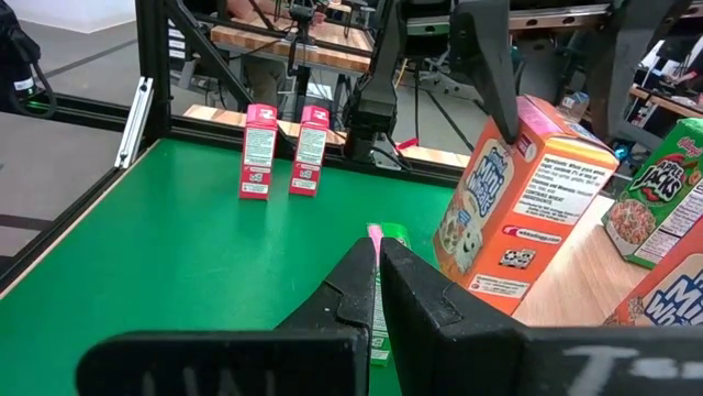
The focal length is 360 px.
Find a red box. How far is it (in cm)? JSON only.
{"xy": [261, 114], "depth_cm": 49.1}
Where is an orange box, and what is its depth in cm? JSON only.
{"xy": [531, 183], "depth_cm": 17.1}
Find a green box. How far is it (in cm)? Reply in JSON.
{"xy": [655, 212], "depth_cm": 30.9}
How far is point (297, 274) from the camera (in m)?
0.43
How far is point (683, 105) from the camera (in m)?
2.54
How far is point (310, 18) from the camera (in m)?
1.49
